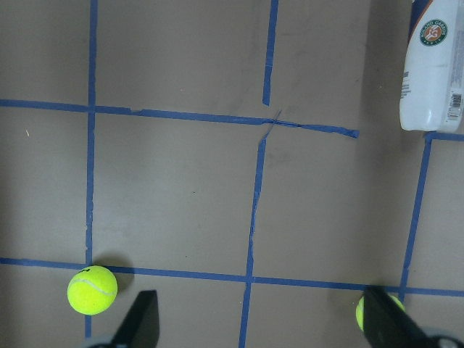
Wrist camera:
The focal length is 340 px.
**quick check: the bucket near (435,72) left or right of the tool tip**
Right

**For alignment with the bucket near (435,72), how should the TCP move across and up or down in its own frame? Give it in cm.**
Right by 22.7 cm, up by 15.5 cm

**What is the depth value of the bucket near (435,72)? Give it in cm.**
Around 40.0 cm

